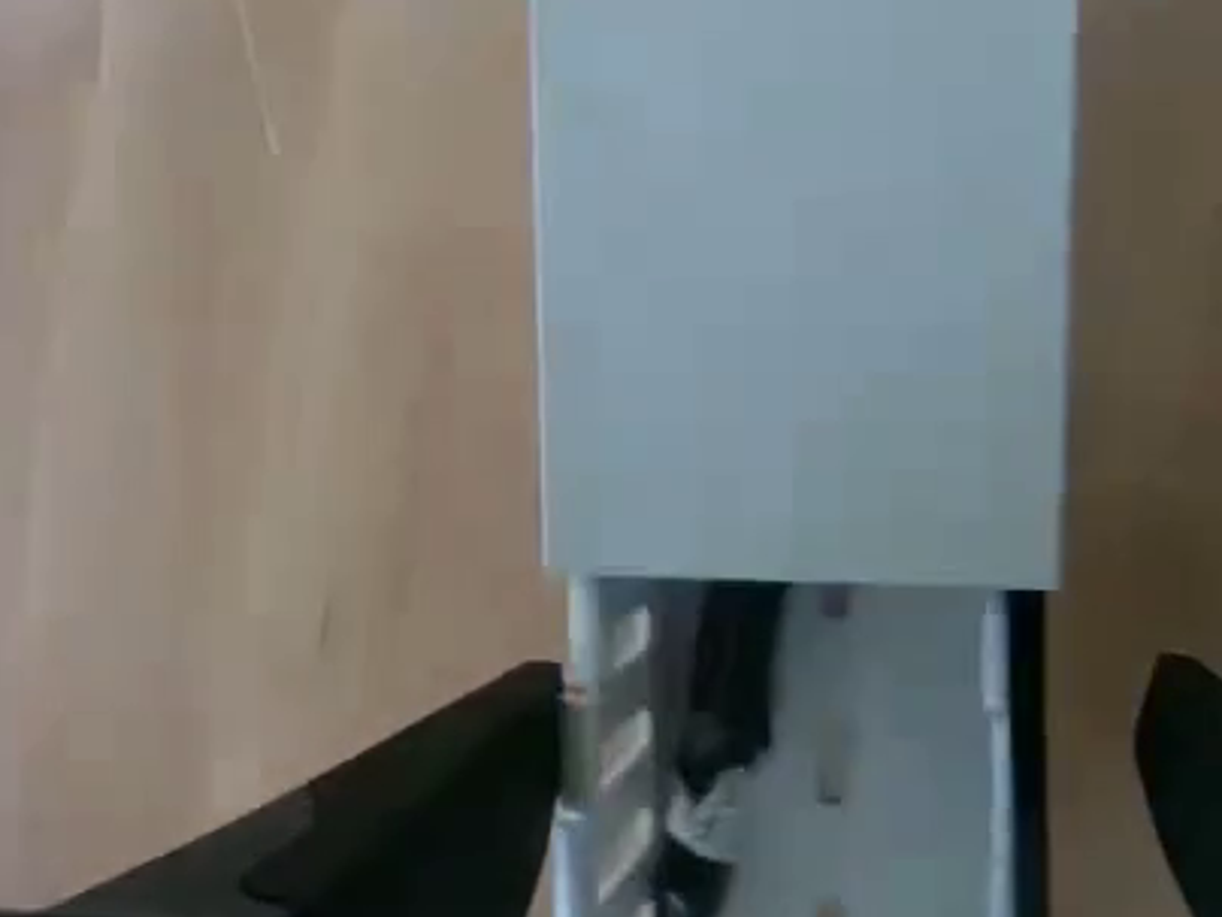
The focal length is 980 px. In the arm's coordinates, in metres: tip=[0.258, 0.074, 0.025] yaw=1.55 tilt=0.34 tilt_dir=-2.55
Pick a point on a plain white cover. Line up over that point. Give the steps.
Plain white cover: at (809, 137)
Going straight down, the gripper lands at: (853, 686)
Error right in the image ≈ 0.000 m
Error up in the image ≈ 0.055 m
Image right, in the arm's axes = (cos(yaw), sin(yaw)) = (cos(1.55), sin(1.55)) = (0.021, 1.000)
Image up, in the arm's axes = (-sin(yaw), cos(yaw)) = (-1.000, 0.021)
Move = error right × image right + error up × image up = 0.000 × (0.021, 1.000) + 0.055 × (-1.000, 0.021) = (-0.055, 0.001) m
New position = tip + move = (0.258, 0.074) + (-0.055, 0.001) = (0.203, 0.075) m
Length of the move = √((-0.055)² + 0.001²) = 0.055 m
Already lined up (within 0.02 m)? 0.055 ≥ 0.02, so no
